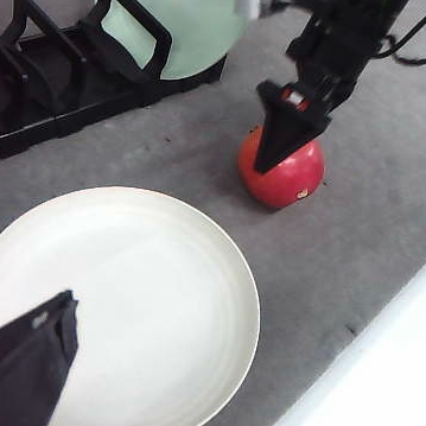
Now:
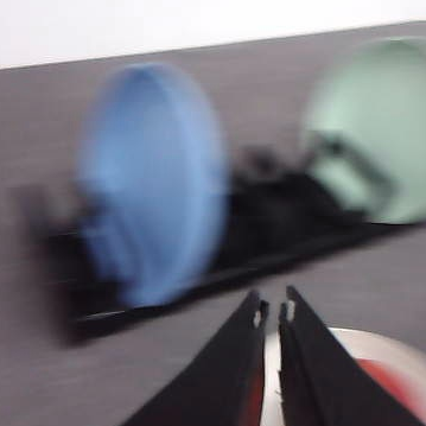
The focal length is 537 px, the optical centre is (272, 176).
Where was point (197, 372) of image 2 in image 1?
on the gripper
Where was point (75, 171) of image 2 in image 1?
out of view
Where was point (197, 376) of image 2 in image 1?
on the gripper
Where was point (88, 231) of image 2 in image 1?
out of view
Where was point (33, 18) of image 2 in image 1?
out of view
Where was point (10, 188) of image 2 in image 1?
out of view
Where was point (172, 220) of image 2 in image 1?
out of view
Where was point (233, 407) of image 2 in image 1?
on the gripper
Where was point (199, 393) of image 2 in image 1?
on the gripper
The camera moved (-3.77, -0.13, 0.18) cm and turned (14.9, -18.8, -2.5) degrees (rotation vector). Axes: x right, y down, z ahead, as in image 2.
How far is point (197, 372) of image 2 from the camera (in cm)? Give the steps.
Match in image 1: it moves with the camera, so can't triangulate
Estimated depth ~ 8.7 cm
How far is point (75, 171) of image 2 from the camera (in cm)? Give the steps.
Match in image 1: out of view, so can't triangulate
Estimated depth ~ 60.3 cm
